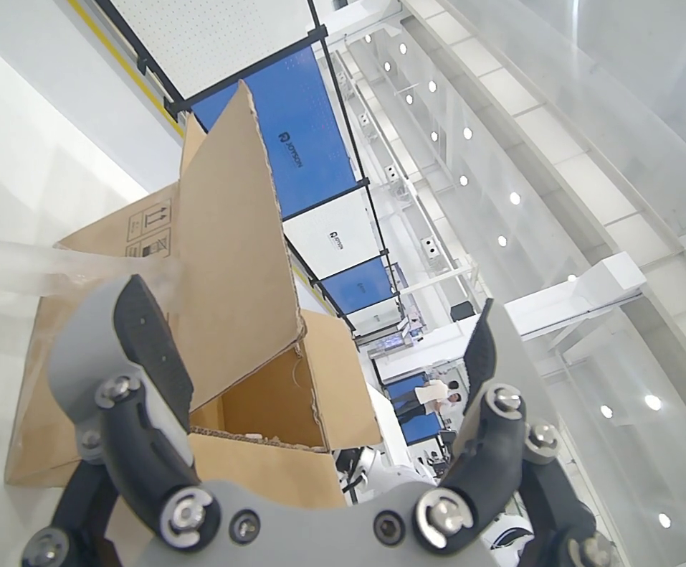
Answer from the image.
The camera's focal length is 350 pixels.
1. In this picture, how far from the camera is the box at column 250, row 251? Measure in centimeters.
19.8 cm
2. For this image, determine the depth of the spot at pixel column 619, row 37. Measure in centimeters.
389.3 cm
3. Need depth of the spot at pixel column 315, row 484 from the camera. Measure in centimeters.
35.1 cm
4. i need the depth for the spot at pixel column 224, row 49
Measure in centimeters.
205.9 cm
5. How far is the box at column 250, row 251 to the spot at pixel column 203, row 439? Measure in centimeters.
12.7 cm
6. Which one is more distant from the lens: the spot at pixel column 491, row 478 or the spot at pixel column 203, row 439?
the spot at pixel column 203, row 439
7. How far off is the spot at pixel column 527, row 88 from the spot at pixel column 509, row 412? Measure in centimeters.
649.5 cm
